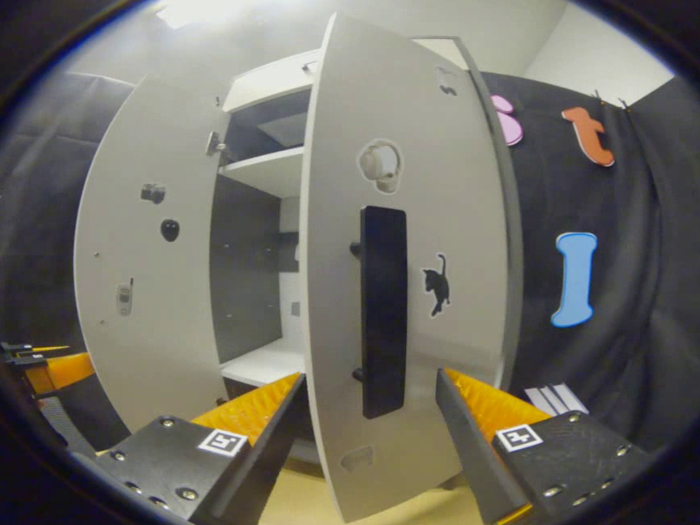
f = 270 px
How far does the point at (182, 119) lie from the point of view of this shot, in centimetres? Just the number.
31.6
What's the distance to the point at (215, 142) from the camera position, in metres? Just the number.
0.415
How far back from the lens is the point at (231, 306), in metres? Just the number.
0.508
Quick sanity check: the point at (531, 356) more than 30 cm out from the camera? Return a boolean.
True
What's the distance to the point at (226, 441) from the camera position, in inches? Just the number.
2.5
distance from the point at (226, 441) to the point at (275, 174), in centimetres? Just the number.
52.7
